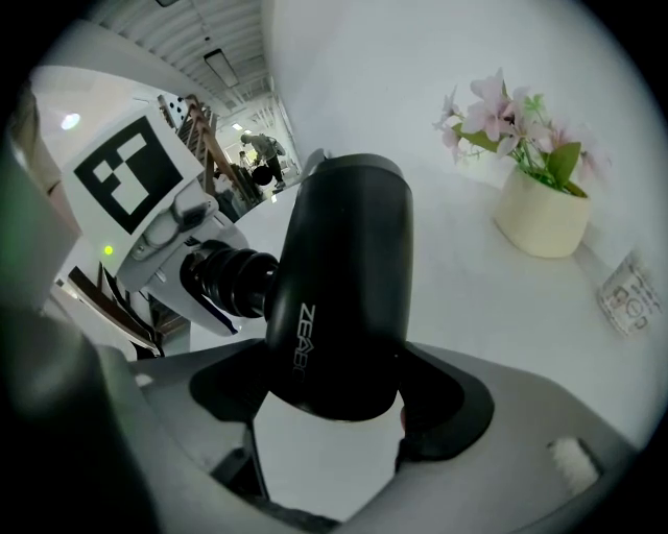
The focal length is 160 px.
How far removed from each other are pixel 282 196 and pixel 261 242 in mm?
222

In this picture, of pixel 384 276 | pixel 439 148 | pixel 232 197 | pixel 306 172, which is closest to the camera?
pixel 384 276

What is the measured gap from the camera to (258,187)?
9.894ft

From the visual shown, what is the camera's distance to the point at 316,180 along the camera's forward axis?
0.340 feet

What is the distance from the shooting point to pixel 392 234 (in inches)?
3.76

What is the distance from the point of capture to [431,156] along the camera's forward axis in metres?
0.314

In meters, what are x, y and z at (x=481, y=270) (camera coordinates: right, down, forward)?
(0.151, 0.007, 0.130)

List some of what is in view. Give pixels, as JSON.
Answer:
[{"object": "flower pot", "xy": [538, 218]}]

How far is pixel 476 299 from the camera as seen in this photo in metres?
0.115

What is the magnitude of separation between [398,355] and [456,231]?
6.81 inches

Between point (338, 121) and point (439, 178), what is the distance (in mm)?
710

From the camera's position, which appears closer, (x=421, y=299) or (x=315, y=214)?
(x=315, y=214)

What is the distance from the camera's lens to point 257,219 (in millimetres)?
382

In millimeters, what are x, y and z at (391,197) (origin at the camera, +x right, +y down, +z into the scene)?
(37, -44, 98)

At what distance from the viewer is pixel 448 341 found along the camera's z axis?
0.342 feet

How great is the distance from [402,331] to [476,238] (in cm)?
16.2

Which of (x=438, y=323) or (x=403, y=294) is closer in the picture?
(x=403, y=294)

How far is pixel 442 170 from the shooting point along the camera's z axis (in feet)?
0.961
